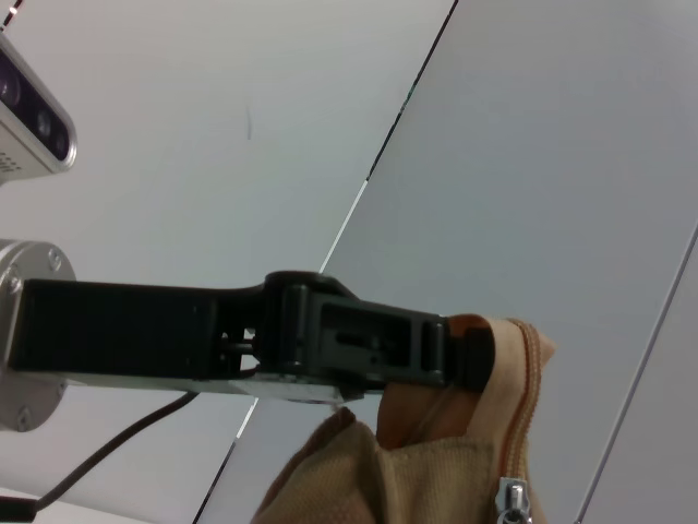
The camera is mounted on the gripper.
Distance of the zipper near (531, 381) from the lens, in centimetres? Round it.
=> 19
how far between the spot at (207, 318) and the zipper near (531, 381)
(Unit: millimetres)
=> 93
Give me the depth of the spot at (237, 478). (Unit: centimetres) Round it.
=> 73
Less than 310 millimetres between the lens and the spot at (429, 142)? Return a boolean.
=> false
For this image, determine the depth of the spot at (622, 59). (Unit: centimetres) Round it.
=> 62
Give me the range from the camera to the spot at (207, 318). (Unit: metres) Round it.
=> 0.18
